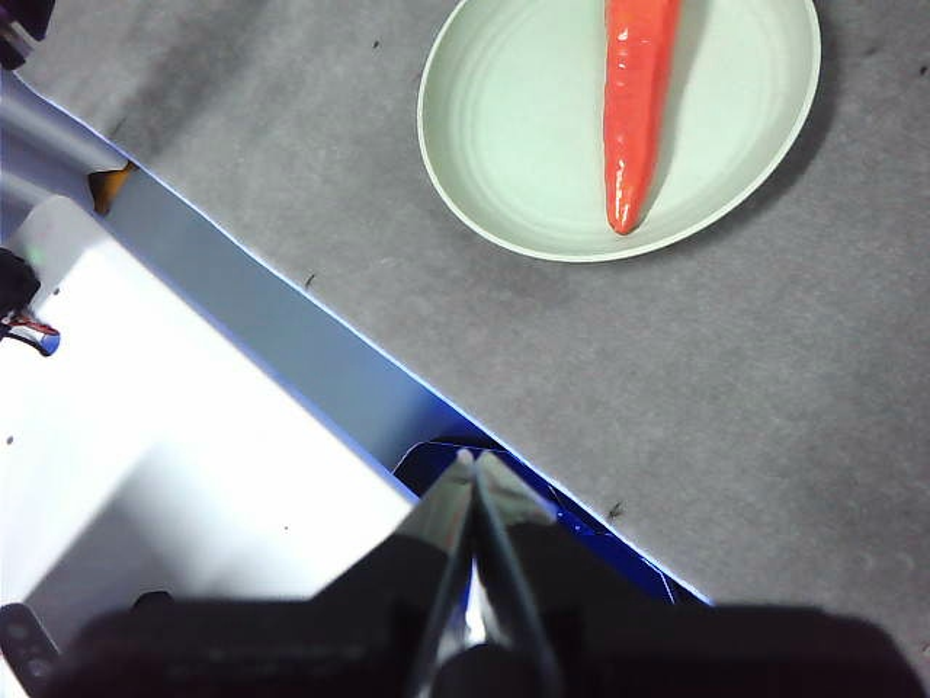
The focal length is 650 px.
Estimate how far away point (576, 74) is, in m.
0.36
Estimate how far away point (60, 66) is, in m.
0.52
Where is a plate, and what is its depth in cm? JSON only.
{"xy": [512, 87], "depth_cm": 37.2}
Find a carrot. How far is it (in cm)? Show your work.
Position in the image: (641, 25)
Endpoints: (603, 115), (661, 117)
Size in pixels = √((661 − 603)² + (117 − 115)²) = 58 px
Real size ≈ 2.8 cm
Depth = focal length × real size ÷ size in pixels = 650 × 2.8 ÷ 58 = 31.4 cm
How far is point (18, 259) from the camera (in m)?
0.48
